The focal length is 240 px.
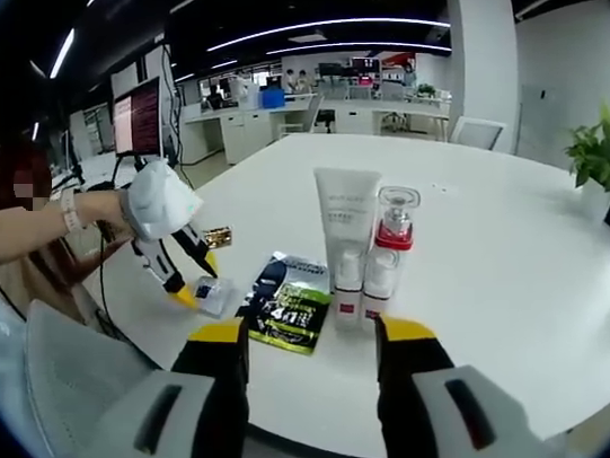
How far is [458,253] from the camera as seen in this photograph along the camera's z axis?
1.154 feet

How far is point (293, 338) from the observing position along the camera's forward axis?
0.870ft

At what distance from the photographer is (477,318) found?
0.241 metres

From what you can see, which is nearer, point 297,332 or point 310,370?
point 310,370

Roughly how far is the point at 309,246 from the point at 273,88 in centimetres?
296.4

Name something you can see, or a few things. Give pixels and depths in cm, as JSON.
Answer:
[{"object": "white tube", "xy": [343, 244], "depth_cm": 22.9}, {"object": "red-collared pump bottle", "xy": [387, 248], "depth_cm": 20.7}]

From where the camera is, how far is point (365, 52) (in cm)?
442.4

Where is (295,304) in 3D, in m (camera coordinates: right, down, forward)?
(-0.012, 0.101, 0.308)

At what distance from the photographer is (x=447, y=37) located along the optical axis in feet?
11.014

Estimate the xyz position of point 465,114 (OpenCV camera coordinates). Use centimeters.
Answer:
(172.4, -120.9, 190.5)

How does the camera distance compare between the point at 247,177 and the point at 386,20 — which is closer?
the point at 247,177

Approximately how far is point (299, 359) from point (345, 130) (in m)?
2.421

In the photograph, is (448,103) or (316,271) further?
(448,103)

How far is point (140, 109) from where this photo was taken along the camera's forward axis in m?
0.501

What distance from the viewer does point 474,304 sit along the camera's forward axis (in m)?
0.262

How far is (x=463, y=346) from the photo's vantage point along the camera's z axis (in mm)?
215

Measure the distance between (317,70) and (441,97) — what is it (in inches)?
115.18

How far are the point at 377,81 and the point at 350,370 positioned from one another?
17.471 ft
